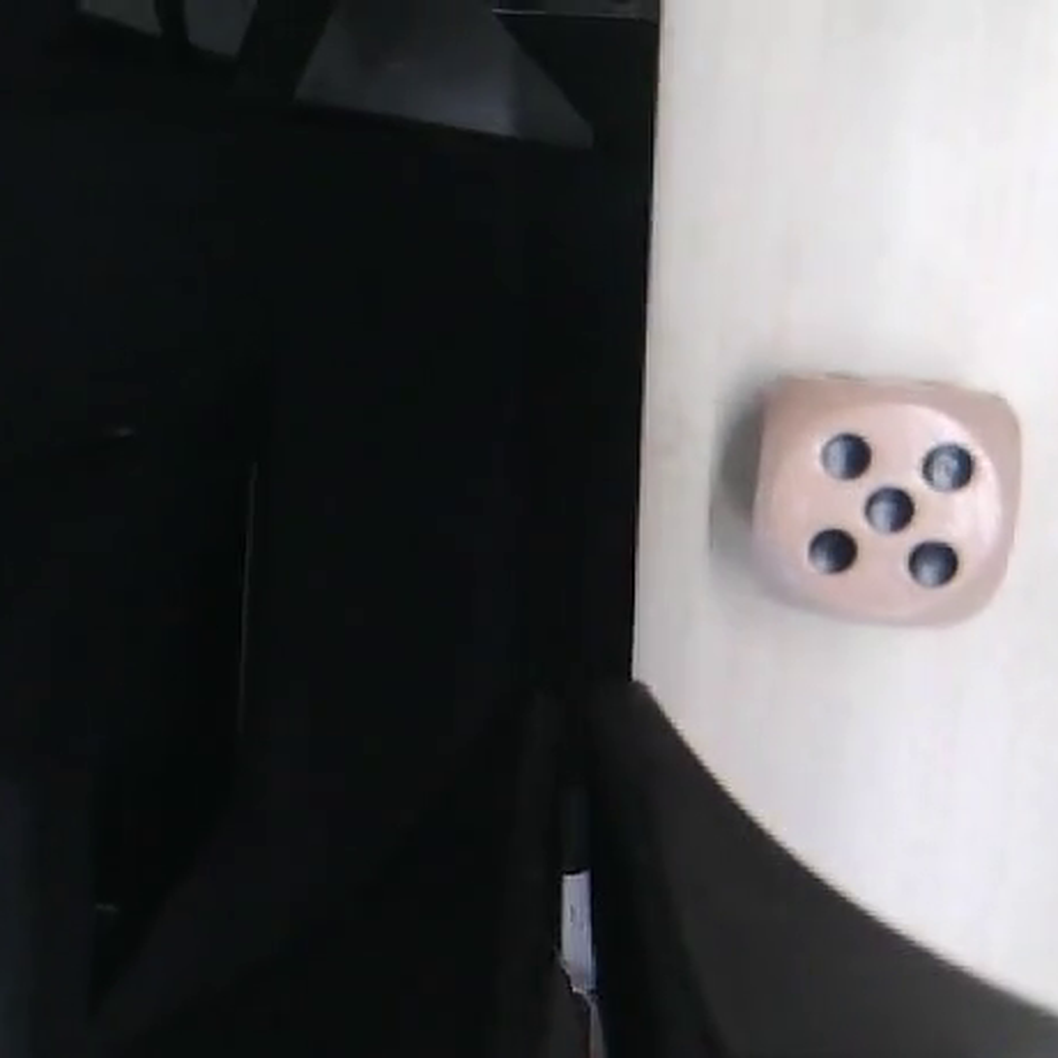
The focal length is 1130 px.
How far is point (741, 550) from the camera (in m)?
0.165
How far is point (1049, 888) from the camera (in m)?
0.164
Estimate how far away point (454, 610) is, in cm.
33.4
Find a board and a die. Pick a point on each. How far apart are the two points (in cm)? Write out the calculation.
Board: pixel (1001, 196), depth ≈ 15.4 cm
Die: pixel (888, 477), depth ≈ 13.4 cm
Difference across the image ≈ 4.4 cm
Depth difference = 15.4 − 13.4 = 2.0 cm
Total distance = √(difference across the image² + depth difference²) = √(4.4² + 2.0²) = 4.8 cm
